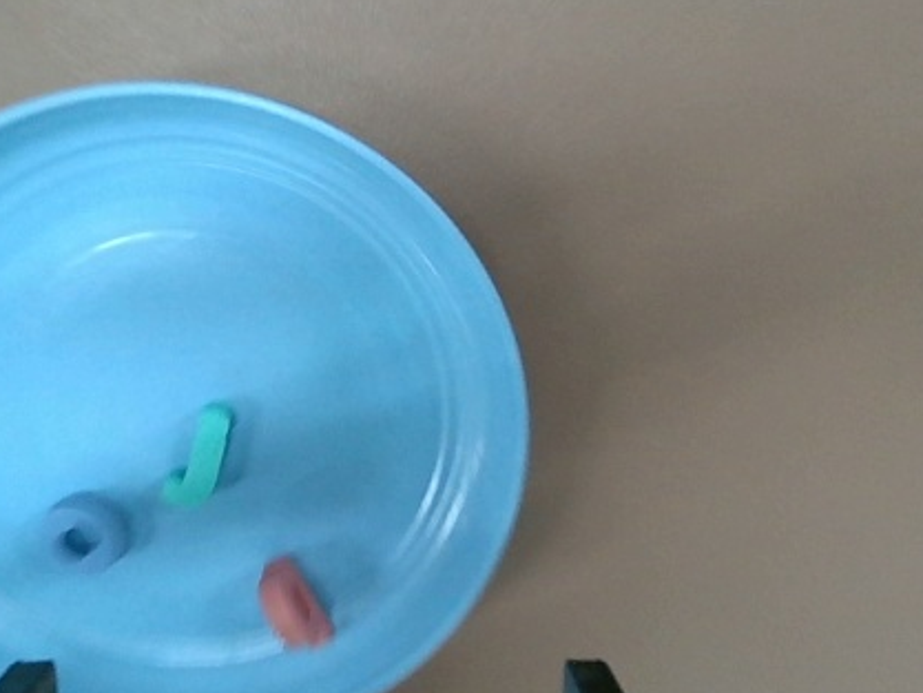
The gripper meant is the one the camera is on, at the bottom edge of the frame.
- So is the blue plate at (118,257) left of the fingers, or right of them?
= left
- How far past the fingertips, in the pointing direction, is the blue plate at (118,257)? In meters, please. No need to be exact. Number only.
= 0.08
